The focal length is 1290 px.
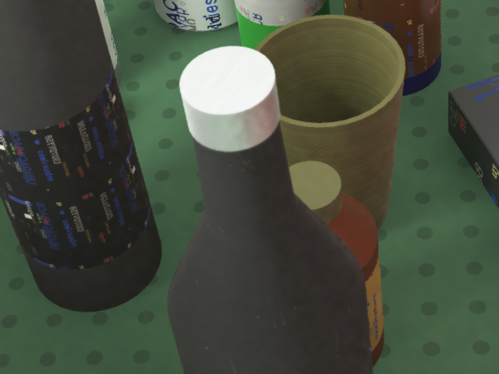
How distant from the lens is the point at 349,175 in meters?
0.679

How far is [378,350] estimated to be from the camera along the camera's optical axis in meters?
0.678

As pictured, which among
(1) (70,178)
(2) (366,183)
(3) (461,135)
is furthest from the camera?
(3) (461,135)

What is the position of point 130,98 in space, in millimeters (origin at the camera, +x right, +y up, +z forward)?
(-77, 57, 832)

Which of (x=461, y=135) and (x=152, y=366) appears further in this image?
(x=461, y=135)

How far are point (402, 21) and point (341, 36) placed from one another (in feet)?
0.239

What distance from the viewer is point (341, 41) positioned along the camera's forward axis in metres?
0.702

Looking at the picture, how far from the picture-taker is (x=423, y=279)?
0.713m

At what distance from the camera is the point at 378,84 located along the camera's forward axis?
70.6cm

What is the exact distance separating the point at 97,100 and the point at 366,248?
0.148 m

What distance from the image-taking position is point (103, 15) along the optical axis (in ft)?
2.626

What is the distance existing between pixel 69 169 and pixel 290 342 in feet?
0.705

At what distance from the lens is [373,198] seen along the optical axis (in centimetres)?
70.8

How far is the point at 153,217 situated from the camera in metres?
0.727

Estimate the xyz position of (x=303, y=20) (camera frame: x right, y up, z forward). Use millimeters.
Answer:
(29, 90, 694)

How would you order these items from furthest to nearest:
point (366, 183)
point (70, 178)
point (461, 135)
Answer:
point (461, 135), point (366, 183), point (70, 178)

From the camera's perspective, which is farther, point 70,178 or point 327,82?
point 327,82

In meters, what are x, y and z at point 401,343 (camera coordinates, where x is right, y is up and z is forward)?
(0.081, -0.083, 0.688)

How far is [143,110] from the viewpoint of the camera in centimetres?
82.4

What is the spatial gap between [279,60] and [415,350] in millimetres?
172

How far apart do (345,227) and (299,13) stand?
22.9 cm

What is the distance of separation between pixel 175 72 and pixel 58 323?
0.203 metres
